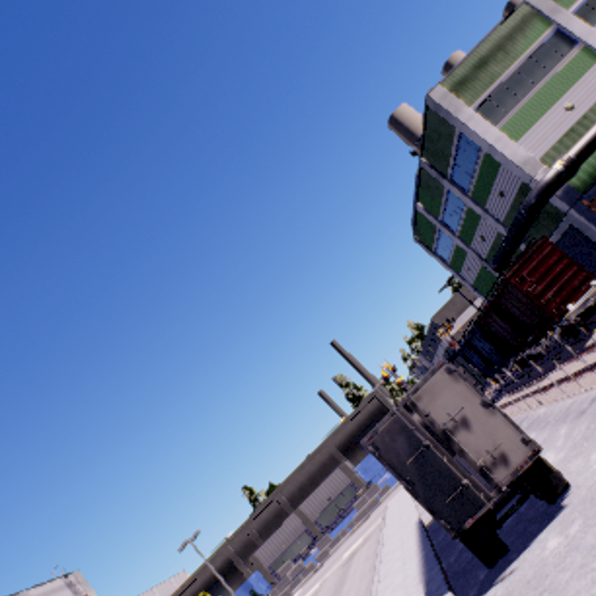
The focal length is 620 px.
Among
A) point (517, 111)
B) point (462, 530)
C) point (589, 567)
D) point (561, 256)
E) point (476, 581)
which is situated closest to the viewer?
point (589, 567)

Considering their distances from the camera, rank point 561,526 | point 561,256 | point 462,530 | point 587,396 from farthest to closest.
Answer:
1. point 561,256
2. point 587,396
3. point 462,530
4. point 561,526

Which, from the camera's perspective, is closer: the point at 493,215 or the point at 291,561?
the point at 493,215

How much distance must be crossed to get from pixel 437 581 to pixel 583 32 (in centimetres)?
3124

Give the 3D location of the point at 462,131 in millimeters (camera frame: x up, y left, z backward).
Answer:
(9349, -9253, -34628)

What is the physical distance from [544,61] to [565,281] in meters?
12.8

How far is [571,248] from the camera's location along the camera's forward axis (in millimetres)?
36287

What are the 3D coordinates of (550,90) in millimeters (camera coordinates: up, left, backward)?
(11397, -13865, -33826)

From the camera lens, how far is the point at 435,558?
59.0 ft

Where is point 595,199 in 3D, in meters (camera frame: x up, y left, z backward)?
(4.68, -14.10, -29.29)

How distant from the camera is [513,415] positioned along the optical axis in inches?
1241

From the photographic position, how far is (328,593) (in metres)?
39.6

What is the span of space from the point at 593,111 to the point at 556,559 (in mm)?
28660

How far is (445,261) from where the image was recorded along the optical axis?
56687 millimetres

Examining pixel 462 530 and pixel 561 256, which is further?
pixel 561 256

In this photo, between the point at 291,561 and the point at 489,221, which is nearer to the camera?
the point at 489,221

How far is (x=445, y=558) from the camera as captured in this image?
64.2ft

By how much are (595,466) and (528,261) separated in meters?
19.4

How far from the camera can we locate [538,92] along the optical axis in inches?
1335

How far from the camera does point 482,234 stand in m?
44.8

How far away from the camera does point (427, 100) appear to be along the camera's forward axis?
3502cm

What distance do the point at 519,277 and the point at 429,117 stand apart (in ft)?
38.1

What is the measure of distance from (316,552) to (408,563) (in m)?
59.5
